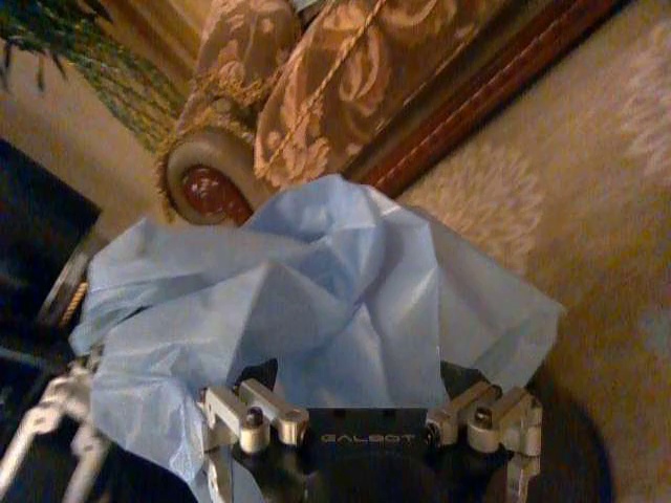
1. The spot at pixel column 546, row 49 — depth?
Looks like 0.787 m.
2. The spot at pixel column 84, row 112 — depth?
Looks like 2.185 m.
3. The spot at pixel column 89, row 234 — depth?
Looks like 2.034 m.
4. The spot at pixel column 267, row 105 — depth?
Looks like 0.950 m.
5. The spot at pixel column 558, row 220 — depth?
Looks like 0.726 m.
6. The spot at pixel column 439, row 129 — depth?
Looks like 0.918 m.
